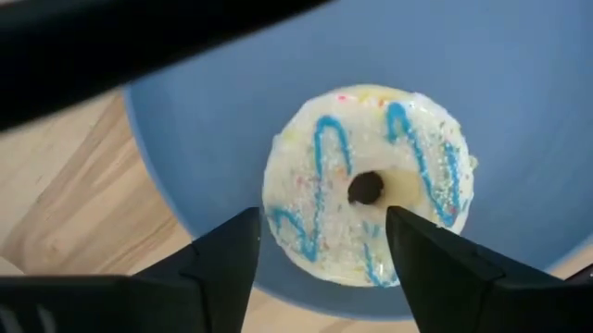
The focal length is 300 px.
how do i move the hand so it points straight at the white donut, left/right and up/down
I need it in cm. 1.7 to the right, 1.0 up
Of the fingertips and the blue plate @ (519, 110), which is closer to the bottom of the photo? the fingertips
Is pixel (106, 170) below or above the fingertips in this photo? above
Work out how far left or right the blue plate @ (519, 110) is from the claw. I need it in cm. 9.1 to the right
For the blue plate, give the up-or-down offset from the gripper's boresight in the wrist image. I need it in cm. 3.5 up
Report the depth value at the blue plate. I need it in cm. 13.6
